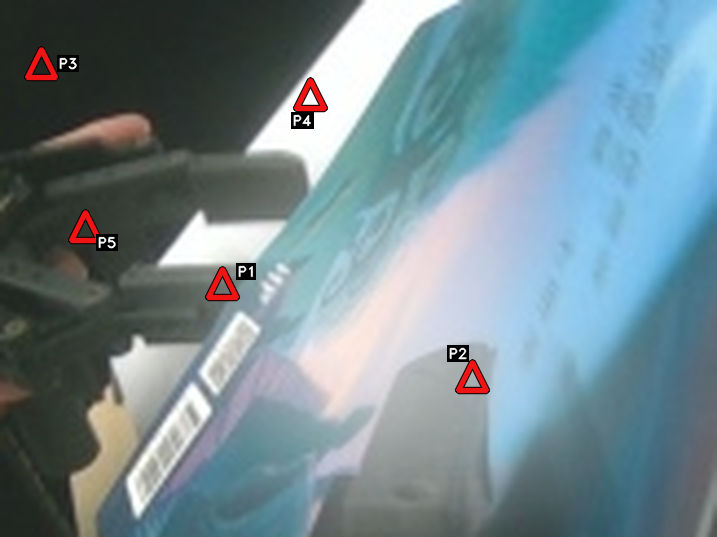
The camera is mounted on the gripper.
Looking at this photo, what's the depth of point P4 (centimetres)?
Approximately 49.9 cm.

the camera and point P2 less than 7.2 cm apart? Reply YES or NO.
NO.

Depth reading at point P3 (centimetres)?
Approximately 69.5 cm.

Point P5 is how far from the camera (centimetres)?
Approximately 34.0 cm.

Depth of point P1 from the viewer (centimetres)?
Approximately 28.9 cm.

